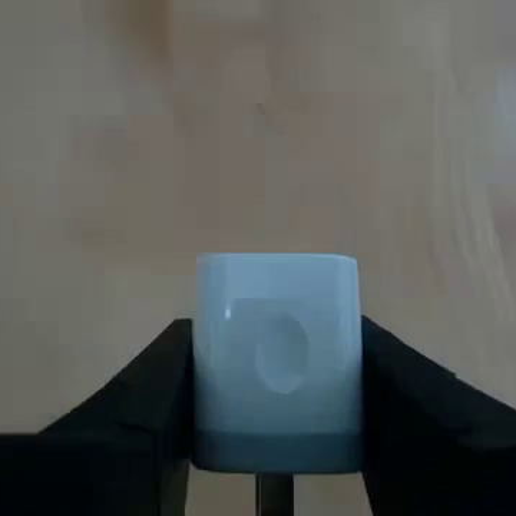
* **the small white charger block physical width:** 3 centimetres
